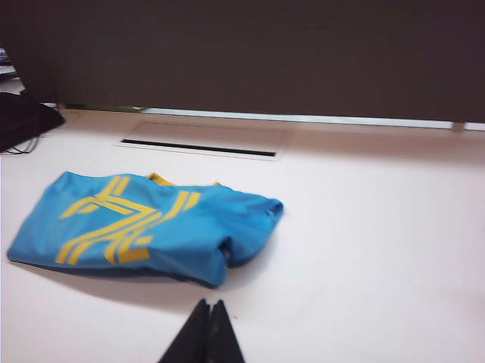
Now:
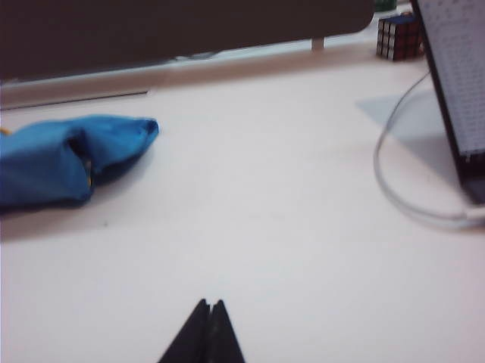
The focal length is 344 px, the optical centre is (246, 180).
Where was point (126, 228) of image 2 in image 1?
[250, 328]
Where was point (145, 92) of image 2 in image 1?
[273, 154]
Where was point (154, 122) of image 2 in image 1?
[281, 204]
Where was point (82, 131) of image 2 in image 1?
[228, 238]
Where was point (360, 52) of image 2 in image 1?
out of view
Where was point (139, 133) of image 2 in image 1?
[266, 214]
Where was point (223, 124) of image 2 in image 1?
[342, 218]
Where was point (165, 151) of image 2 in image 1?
[287, 240]
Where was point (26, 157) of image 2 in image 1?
[186, 253]
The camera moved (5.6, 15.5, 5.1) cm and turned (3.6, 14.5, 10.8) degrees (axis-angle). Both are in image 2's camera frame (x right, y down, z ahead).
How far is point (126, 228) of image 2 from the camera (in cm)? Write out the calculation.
Same point in image 1: (250, 328)
Lens distortion: small
Without the rotation = (250, 328) rotated by (-3.6, -14.5, -10.8) degrees = (192, 362)
Disparity in y = 362 - 228 = 134 px
Pixels from centre = 362 - 180 = 182 px
Depth = (focal length * move down - pixels from centre * move ahead) / disparity = (344 * 15.5 - 182 * 5.1) / 134 = (5332 - 928.2) / 134 = 4403.8 / 134 = 32.9 cm
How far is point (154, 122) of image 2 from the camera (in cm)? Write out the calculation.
Same point in image 1: (281, 204)
Lens distortion: small
Without the rotation = (281, 204) rotated by (-3.6, -14.5, -10.8) degrees = (200, 227)
Disparity in y = 227 - 122 = 105 px
Pixels from centre = 227 - 180 = 47 px
Depth = (focal length * move down - pixels from centre * move ahead) / disparity = (344 * 15.5 - 47 * 5.1) / 105 = (5332 - 239.7) / 105 = 5092.3 / 105 = 48.5 cm
